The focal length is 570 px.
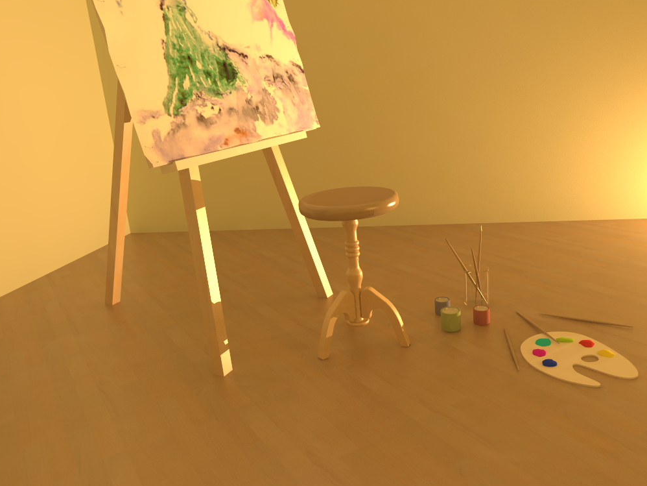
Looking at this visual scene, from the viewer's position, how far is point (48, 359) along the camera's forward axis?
2.24m

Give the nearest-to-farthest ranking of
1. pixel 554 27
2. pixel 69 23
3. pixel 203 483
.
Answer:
pixel 203 483 → pixel 554 27 → pixel 69 23

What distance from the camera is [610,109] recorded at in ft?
10.5

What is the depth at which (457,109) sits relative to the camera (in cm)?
341

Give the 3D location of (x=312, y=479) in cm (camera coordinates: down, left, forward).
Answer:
(58, 3, 142)

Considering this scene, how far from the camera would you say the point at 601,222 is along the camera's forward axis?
10.9 ft

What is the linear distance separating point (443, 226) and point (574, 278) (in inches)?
44.1

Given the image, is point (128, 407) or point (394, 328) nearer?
point (128, 407)

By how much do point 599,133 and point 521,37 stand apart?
698mm

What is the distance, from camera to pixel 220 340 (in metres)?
1.98

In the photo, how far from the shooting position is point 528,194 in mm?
3446

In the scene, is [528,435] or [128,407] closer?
[528,435]

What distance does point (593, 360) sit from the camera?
6.05 ft

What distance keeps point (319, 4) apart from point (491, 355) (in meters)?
2.41

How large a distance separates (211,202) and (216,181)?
159 millimetres

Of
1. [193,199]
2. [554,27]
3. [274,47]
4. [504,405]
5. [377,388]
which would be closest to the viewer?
[504,405]

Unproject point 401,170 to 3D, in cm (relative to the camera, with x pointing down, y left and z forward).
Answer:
(-45, -49, 359)

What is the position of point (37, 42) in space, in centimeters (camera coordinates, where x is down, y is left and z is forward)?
(-116, 166, 334)

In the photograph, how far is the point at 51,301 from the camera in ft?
9.50

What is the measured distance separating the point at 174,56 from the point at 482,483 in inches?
61.3

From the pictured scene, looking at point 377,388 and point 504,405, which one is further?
point 377,388

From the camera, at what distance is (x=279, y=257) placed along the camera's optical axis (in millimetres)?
3263

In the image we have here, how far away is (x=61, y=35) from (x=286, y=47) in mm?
1857
